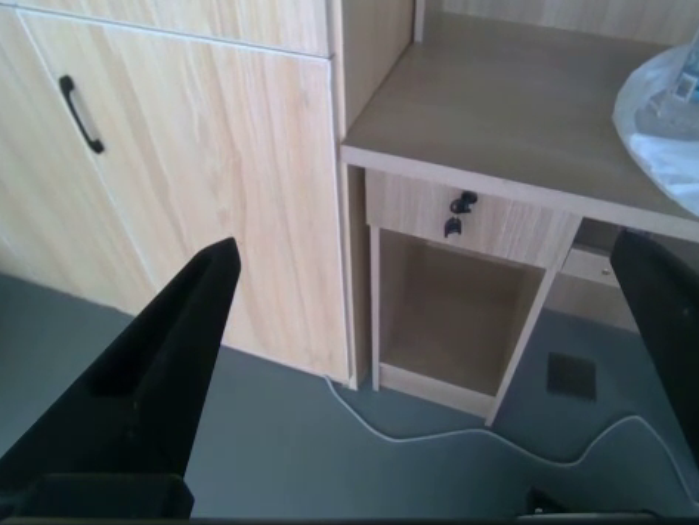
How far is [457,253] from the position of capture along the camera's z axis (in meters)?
1.19

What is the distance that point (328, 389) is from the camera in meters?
1.10

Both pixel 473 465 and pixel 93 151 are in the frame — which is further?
pixel 473 465

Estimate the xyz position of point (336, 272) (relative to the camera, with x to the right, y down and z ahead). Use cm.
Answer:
(-2.2, 1.8, 80.0)

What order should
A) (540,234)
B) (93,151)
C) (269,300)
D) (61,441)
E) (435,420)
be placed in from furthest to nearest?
(435,420), (269,300), (93,151), (540,234), (61,441)

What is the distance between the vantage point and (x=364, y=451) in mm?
1017

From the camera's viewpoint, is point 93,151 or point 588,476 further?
point 588,476

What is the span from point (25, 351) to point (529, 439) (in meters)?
1.16

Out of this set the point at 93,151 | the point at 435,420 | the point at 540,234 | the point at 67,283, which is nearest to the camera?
the point at 540,234

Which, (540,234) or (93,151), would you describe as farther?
(93,151)

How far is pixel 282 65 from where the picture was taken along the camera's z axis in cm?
57.6

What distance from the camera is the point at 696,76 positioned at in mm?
588

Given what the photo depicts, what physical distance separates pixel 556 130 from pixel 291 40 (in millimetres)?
354

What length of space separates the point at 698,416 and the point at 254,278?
83.3 centimetres

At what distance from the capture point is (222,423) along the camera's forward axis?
3.484 ft

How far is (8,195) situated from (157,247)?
0.32 m

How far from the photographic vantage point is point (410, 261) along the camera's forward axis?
1.03 metres

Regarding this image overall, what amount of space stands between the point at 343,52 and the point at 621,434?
0.96 metres

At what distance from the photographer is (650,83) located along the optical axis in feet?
2.09

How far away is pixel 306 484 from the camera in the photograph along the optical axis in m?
0.98

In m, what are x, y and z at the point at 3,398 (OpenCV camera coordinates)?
(-0.754, 0.298, 1.106)

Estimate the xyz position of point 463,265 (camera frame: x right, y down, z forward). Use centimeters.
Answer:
(27.3, 0.9, 116.6)

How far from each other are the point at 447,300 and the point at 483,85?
0.53 metres
